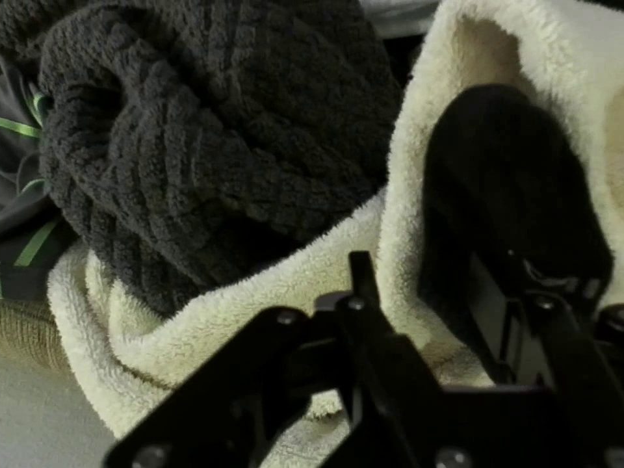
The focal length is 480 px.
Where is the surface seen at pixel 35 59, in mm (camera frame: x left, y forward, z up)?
(225, 401, 142)

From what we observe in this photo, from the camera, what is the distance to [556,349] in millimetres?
98

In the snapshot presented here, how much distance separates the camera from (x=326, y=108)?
24.5cm

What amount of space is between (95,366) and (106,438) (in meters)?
0.435

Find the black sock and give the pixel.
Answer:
(496, 175)

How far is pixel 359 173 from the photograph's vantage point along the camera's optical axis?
0.241 meters

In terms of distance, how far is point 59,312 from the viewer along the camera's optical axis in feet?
0.873

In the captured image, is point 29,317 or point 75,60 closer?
point 75,60

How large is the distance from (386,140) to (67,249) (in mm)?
200

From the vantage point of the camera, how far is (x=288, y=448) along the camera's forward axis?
0.229 m

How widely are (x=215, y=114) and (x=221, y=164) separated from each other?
3.4 cm

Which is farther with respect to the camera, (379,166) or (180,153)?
(379,166)

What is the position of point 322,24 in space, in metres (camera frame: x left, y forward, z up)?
(-0.006, 0.261, 0.115)

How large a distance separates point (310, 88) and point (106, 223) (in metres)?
0.125

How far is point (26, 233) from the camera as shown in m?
0.288

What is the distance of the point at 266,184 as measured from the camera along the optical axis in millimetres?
220

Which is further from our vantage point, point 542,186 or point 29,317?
point 29,317

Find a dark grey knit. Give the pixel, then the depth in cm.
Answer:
(197, 130), 21.4 cm

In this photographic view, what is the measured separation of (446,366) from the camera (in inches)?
9.91
